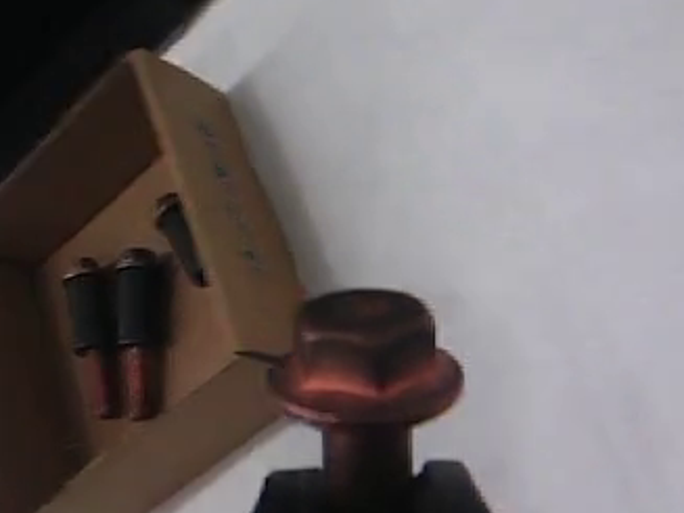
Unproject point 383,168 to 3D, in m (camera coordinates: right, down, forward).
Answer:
(0.014, -0.030, 0.353)

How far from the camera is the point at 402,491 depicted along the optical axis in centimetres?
10.2

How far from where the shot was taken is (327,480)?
104mm

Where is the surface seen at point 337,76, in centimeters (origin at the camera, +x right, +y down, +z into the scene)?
(-0.2, -6.6, 37.5)

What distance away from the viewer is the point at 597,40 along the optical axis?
0.323m

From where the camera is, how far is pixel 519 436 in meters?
0.304

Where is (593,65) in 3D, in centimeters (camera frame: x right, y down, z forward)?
(7.9, -6.0, 32.2)

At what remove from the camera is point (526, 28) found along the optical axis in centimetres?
33.8

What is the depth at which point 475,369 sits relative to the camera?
32.0cm

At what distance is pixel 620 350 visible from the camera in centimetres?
29.4

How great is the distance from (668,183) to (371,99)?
0.369ft

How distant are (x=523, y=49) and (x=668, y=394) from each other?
0.402ft

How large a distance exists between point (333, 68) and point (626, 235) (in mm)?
131

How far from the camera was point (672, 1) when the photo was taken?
0.314 meters

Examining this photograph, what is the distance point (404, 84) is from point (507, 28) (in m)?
0.040

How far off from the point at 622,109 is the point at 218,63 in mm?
168

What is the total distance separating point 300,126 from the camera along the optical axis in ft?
1.239

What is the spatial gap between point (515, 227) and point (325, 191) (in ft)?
0.248
